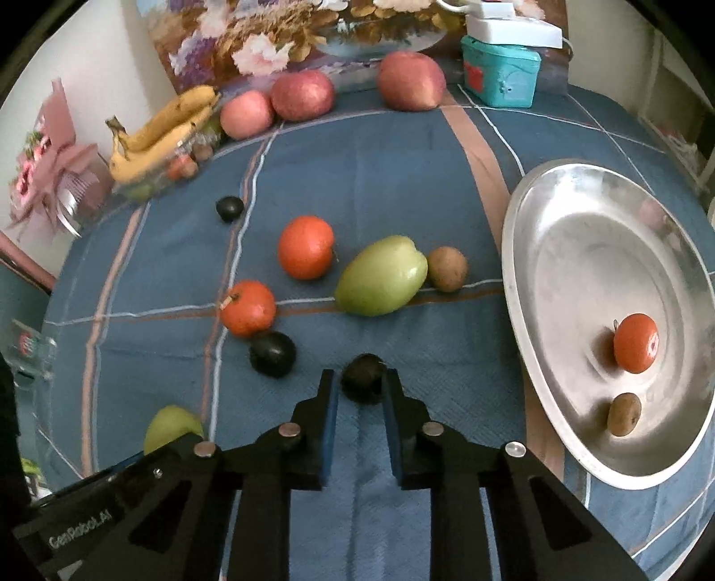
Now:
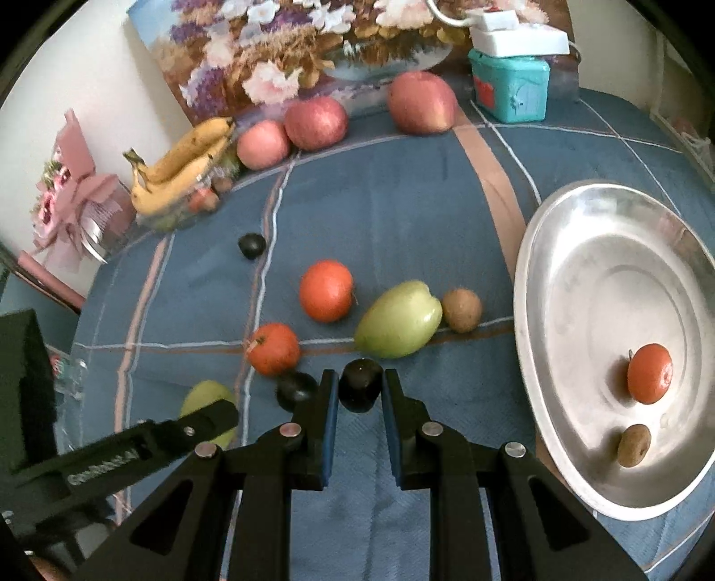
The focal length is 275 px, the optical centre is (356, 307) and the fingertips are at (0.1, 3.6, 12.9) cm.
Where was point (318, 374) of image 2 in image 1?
[295, 335]
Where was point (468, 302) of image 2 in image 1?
[455, 258]
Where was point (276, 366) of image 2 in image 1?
[250, 326]
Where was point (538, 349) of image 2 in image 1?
[527, 310]
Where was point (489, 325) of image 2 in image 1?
[474, 286]
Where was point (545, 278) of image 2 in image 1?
[531, 245]
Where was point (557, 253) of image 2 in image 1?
[542, 223]
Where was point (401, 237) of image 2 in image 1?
[384, 200]
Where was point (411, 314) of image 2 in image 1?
[396, 267]
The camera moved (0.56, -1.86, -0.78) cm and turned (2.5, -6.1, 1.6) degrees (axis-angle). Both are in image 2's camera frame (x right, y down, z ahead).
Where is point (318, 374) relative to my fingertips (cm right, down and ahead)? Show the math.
Match in image 1: (295, 335)
Lens distortion: small
With the camera's turn undone = (295, 335) rotated by (-2.5, 6.1, -1.6) degrees = (326, 348)
Shift in y = 348 − 374 = -26 px
Pixels from centre = 348 − 307 = 41 px
Depth = (focal length × move down − pixels from centre × move ahead) / shift = (275 × (-1.86) − 41 × (-0.78)) / (-26) = (-511.5 − (-31.98)) / (-26) = -479.52 / (-26) = 18.4 cm
Right of the camera = (x − centre x) × depth / focal length = (318 − 356) × 18.4 / 275 = -2.5 cm
Down from the camera = (y − centre y) × depth / focal length = (374 − 307) × 18.4 / 275 = 4.5 cm
Offset = (right, down, depth) − fingertips = (-2.5, 4.5, 18.4) − (0.1, 3.6, 12.9) = (-2.6, 0.9, 5.5) cm
If I closed now, would that point be between the fingertips? no
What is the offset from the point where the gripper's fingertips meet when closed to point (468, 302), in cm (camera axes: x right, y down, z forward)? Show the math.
Match in image 1: (455, 258)
Lens distortion: small
With the camera's turn undone = (455, 258) rotated by (-2.5, 6.1, -1.6) degrees = (487, 265)
Shift in y = 265 − 302 = -37 px
Pixels from centre = 265 − 307 = -42 px
Depth = (focal length × move down − pixels from centre × move ahead) / shift = (275 × (-1.86) − (-42) × (-0.78)) / (-37) = (-511.5 − 32.76) / (-37) = -544.26 / (-37) = 14.7 cm
Right of the camera ≈ 6.4 cm
Down from the camera ≈ -0.3 cm
Offset = (right, down, depth) − fingertips = (6.4, -0.3, 14.7) − (0.1, 3.6, 12.9) = (6.3, -3.9, 1.8) cm
If I closed now, would that point be between the fingertips? no
